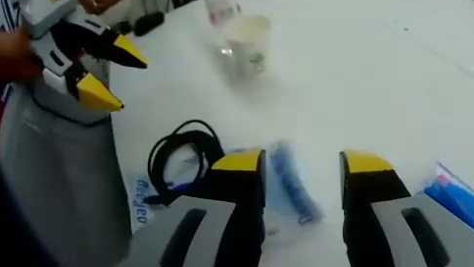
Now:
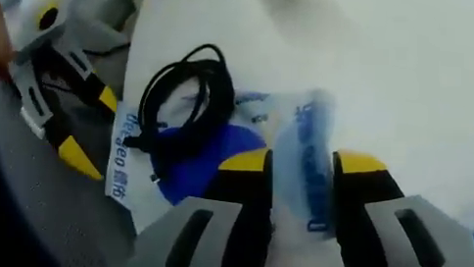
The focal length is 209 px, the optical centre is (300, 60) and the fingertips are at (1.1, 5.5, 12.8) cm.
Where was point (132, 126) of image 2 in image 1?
[145, 189]
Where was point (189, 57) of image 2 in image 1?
[178, 130]
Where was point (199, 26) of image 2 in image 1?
[172, 102]
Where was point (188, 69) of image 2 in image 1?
[179, 139]
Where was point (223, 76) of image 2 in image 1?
[214, 141]
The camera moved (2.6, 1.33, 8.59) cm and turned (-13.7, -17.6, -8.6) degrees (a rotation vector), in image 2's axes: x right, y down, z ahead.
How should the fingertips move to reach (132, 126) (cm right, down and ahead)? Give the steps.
Match in image 1: (145, 189)
Lens distortion: too large to triangulate
Depth ≈ 14.6 cm
Right of the camera ≈ -16.4 cm
Down from the camera ≈ 6.4 cm
Offset = (right, down, depth) - fingertips = (-16.4, 6.4, 14.6) - (1.1, 5.5, 12.8) = (-17.5, 0.9, 1.8) cm
Between the fingers? no
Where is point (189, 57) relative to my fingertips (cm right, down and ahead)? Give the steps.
Match in image 1: (178, 130)
Lens distortion: too large to triangulate
Depth ≈ 19.6 cm
Right of the camera ≈ -11.7 cm
Down from the camera ≈ -0.4 cm
Offset = (right, down, depth) - fingertips = (-11.7, -0.4, 19.6) - (1.1, 5.5, 12.8) = (-12.8, -5.9, 6.8) cm
Between the fingers? no
